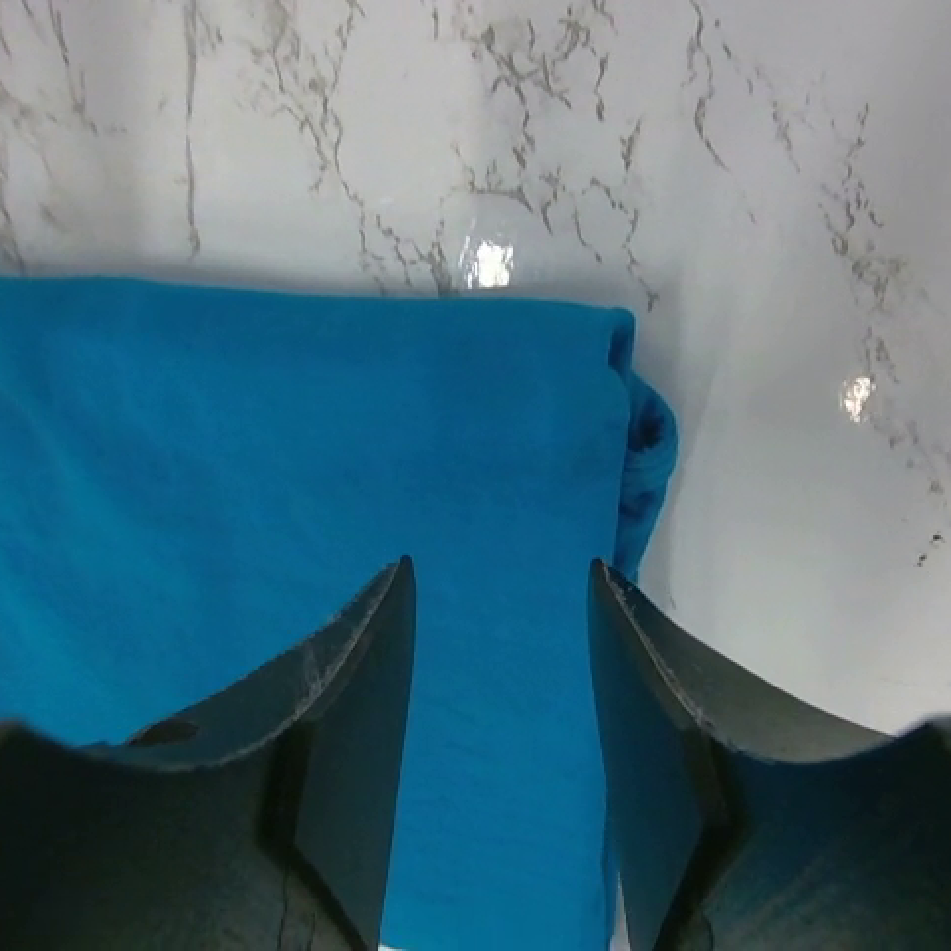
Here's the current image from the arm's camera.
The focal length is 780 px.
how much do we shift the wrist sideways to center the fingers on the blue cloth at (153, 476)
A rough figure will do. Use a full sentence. Compared with the fingertips, the blue cloth at (153, 476) sits off to the side by 10 centimeters to the left.
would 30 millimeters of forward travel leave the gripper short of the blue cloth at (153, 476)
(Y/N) Y
